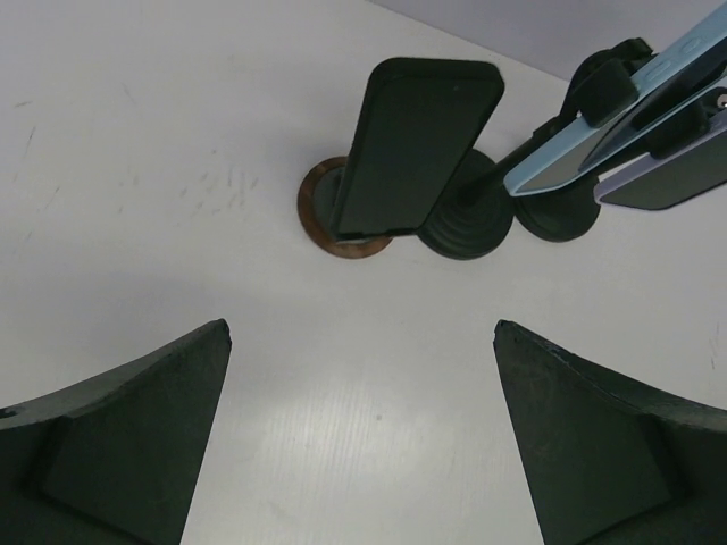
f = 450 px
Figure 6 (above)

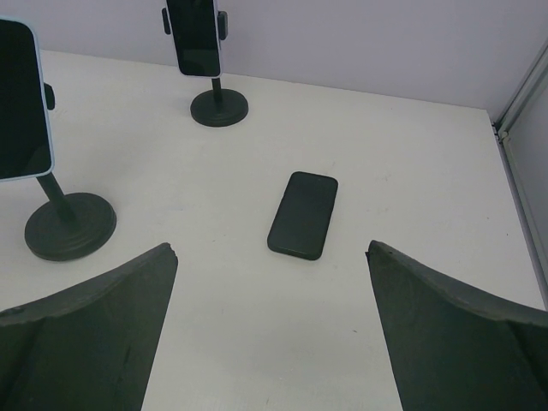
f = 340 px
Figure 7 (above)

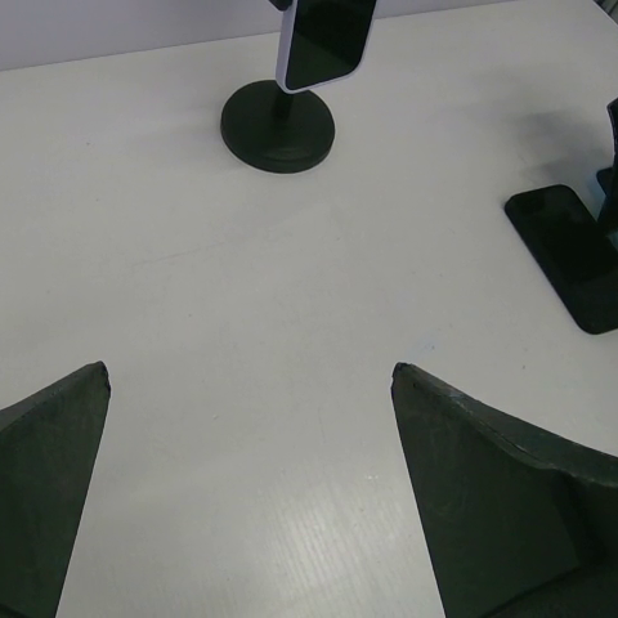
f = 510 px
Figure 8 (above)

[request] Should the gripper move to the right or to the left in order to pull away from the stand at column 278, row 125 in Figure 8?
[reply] Left
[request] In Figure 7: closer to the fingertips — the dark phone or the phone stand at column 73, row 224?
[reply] The dark phone
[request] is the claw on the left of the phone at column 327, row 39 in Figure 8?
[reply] Yes
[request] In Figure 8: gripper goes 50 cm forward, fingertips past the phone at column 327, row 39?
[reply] Yes
